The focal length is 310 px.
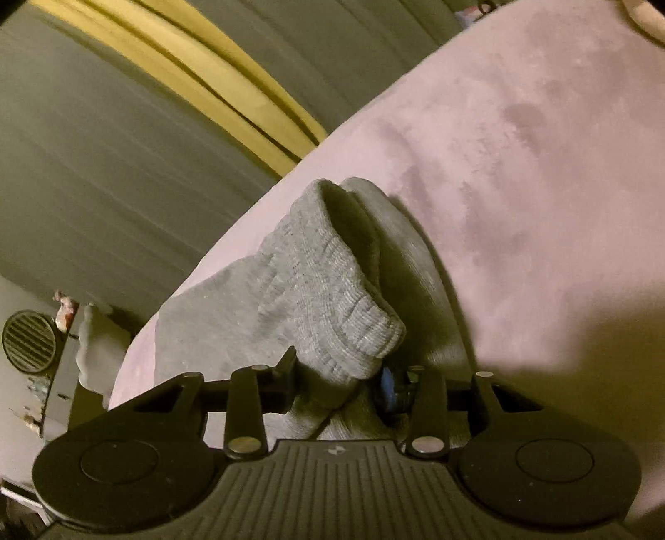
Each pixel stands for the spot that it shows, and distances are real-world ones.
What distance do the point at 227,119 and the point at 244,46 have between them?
0.983 ft

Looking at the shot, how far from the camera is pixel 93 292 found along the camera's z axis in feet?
5.137

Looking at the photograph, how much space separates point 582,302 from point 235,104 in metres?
1.196

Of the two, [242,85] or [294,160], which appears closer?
[242,85]

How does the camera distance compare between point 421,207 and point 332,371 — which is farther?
point 421,207

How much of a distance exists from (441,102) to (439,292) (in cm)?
24.8

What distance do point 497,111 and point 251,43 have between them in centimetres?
103.5

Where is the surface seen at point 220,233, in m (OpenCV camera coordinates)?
(-0.537, -0.177, 1.414)

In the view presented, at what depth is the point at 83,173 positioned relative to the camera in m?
1.019

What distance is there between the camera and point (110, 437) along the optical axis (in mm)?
47

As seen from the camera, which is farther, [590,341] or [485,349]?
[485,349]

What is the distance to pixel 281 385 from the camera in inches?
4.04

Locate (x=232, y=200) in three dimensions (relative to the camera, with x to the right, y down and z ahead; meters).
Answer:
(-0.442, -0.311, 1.291)

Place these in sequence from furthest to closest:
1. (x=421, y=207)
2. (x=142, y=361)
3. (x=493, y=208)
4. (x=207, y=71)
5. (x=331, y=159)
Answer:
(x=207, y=71) > (x=142, y=361) > (x=331, y=159) > (x=421, y=207) > (x=493, y=208)

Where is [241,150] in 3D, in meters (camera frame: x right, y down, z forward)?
(-0.365, -0.482, 1.136)

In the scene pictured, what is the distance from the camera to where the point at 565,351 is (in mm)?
118

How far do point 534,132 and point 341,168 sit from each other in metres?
0.233

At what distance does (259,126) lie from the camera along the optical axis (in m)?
1.082

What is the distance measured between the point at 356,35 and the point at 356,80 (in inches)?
7.50

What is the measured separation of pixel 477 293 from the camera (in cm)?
17.1

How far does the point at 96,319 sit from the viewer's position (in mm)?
1450

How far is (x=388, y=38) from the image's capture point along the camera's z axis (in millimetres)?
900

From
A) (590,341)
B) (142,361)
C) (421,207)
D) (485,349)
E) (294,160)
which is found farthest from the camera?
(294,160)
